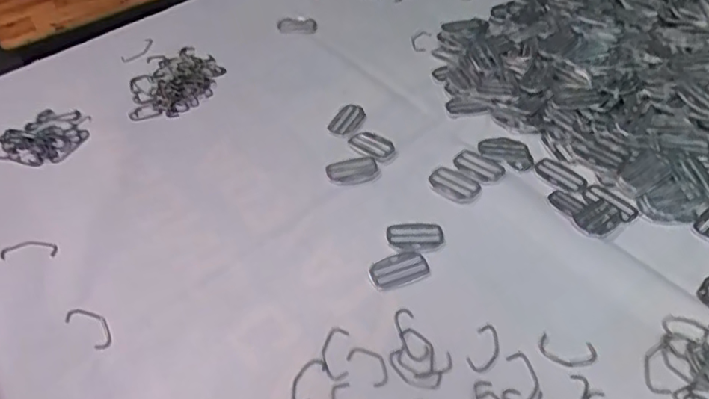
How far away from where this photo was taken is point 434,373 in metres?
0.39

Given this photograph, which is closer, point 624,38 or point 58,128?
point 58,128

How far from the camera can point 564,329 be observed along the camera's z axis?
40.6 centimetres

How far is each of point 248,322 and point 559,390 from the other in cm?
22.0

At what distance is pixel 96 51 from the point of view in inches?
26.06

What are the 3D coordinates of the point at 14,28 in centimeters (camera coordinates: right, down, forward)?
(-56.3, -28.4, 93.6)

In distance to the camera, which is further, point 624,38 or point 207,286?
point 624,38

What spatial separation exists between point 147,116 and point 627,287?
0.46 m

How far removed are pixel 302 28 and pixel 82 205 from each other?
330 mm

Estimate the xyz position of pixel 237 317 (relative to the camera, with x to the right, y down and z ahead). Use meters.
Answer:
(-0.086, 0.087, 0.417)

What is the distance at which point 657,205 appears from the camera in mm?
478

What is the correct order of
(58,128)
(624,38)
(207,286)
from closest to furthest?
(207,286) < (58,128) < (624,38)

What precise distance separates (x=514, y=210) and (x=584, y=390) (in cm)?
15.2

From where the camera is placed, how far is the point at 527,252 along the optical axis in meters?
0.45

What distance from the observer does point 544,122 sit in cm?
54.8

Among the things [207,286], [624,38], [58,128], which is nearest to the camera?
[207,286]

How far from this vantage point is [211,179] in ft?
1.67

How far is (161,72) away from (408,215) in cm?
31.3

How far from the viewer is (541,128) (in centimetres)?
54.5

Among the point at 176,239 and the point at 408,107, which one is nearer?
the point at 176,239

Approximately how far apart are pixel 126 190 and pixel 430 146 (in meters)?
0.28

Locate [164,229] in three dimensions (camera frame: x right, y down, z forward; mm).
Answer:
(-158, 25, 472)

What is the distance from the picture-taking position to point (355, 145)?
0.53 m
